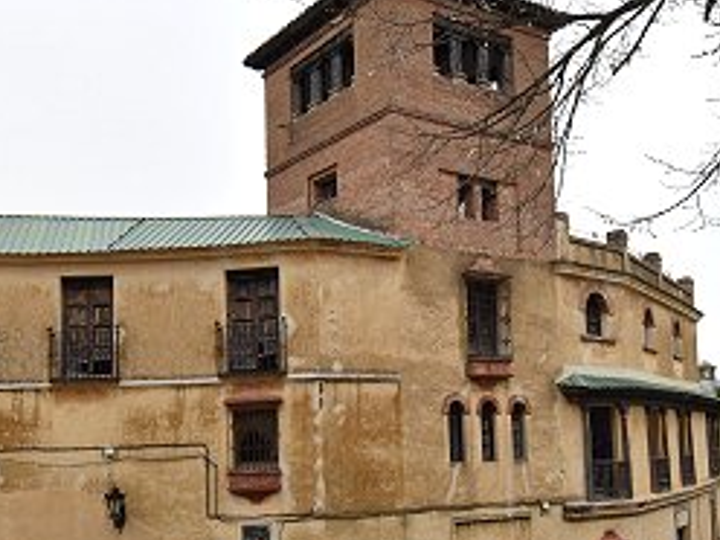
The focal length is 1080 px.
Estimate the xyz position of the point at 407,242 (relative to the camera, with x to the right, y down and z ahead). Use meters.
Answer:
(1.05, -0.57, 22.64)

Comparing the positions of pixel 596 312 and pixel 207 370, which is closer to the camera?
pixel 207 370

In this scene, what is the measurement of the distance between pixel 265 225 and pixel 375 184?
2483 mm

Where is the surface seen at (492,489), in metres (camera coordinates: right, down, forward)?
(2.84, 4.68, 22.72)

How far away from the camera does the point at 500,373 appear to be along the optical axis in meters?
23.2

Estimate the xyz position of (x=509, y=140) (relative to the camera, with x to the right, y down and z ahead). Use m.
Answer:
(0.94, -0.80, 6.69)

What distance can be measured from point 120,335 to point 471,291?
7.30 m

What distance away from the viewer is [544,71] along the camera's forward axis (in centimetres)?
660

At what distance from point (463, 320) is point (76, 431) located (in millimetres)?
8051

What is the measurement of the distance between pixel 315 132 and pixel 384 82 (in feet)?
10.1

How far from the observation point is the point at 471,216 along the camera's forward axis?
24.0 meters

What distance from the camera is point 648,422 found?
27131mm

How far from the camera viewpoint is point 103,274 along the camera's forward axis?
22750mm

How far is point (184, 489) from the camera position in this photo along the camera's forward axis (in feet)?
71.7

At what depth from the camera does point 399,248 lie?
883 inches

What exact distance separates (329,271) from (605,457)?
27.3 feet

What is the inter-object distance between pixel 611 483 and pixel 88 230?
1294 cm

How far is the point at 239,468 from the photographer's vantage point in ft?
71.5

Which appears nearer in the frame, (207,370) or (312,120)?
(207,370)

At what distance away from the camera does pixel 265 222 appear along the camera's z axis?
23444mm
